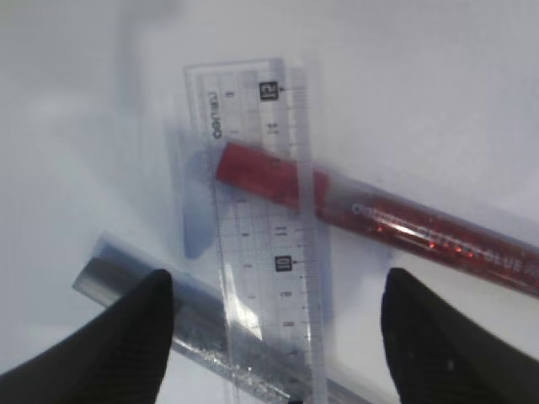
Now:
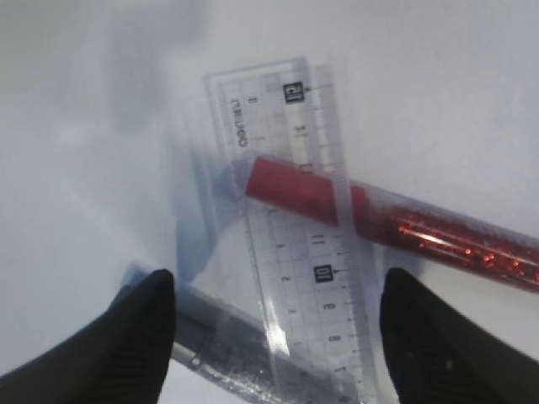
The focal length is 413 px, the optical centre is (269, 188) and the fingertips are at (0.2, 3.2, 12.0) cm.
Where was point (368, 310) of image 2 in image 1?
[325, 298]
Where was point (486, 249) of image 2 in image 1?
[452, 241]
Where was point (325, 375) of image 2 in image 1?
[278, 358]
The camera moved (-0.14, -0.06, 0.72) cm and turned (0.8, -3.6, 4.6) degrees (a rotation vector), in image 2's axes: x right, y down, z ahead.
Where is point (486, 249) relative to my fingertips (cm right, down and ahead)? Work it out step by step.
Match in image 1: (452, 241)
Lens distortion: too large to triangulate
Depth ≈ 11.6 cm
Right of the camera = (x - centre x) × depth / focal length = (486 - 269) × 11.6 / 413 = 6.1 cm
Down from the camera = (y - centre y) × depth / focal length = (249 - 188) × 11.6 / 413 = 1.7 cm
From the fingertips = (right, down, depth) - fingertips = (6.1, 1.7, 11.6) - (0.2, 3.2, 12.0) = (5.9, -1.5, -0.4) cm
Between the fingers? no
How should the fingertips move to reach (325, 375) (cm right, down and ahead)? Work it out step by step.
Match in image 1: (278, 358)
Lens distortion: small
Corrected for the turn = (278, 358) rotated by (-0.8, 3.6, -4.6) degrees = (318, 363)
Shift in y = 363 - 375 = -12 px
Pixels from centre = 363 - 188 = 175 px
Depth = (focal length × move down - pixels from centre × move ahead) / shift = (413 × (-0.06) - 175 × 0.72) / (-12) = (-24.78 - 126) / (-12) = -150.78 / (-12) = 12.6 cm
Right of the camera = (x - centre x) × depth / focal length = (325 - 269) × 12.6 / 413 = 1.7 cm
Down from the camera = (y - centre y) × depth / focal length = (375 - 188) × 12.6 / 413 = 5.7 cm
From the fingertips = (right, down, depth) - fingertips = (1.7, 5.7, 12.6) - (0.2, 3.2, 12.0) = (1.5, 2.5, 0.6) cm
Between the fingers? no
